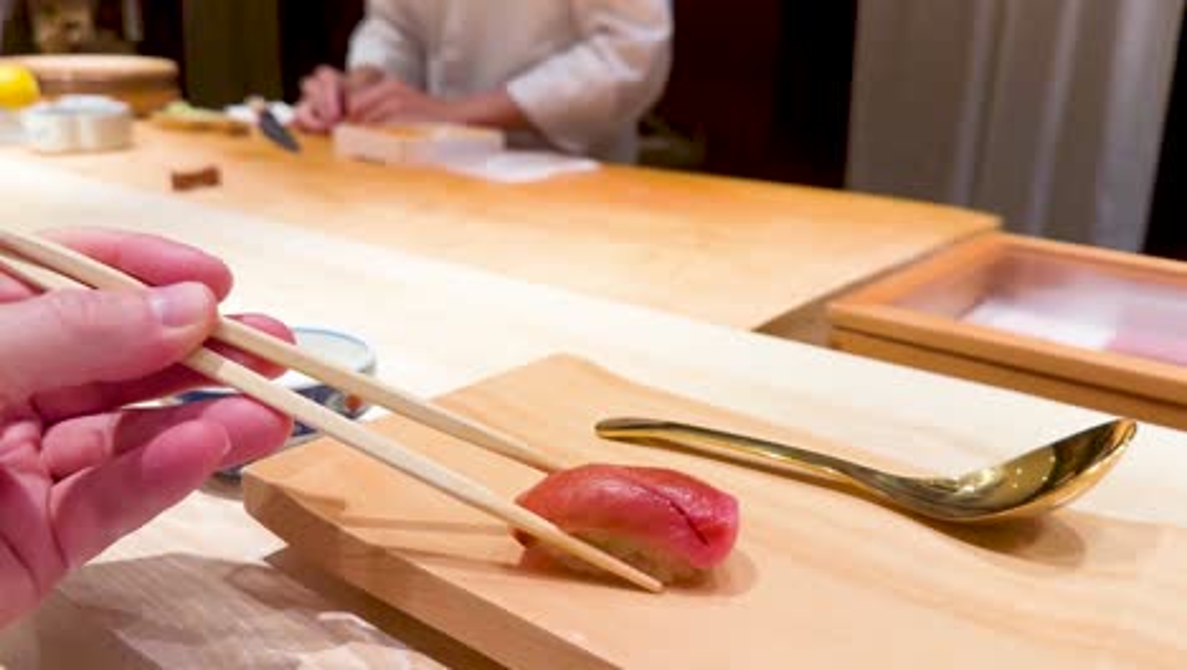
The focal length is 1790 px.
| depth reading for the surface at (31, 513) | 45.0 cm. |
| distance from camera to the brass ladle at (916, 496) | 51.7 cm. |
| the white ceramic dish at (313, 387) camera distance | 57.7 cm. |
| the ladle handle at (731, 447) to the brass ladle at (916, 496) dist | 5.8 cm. |
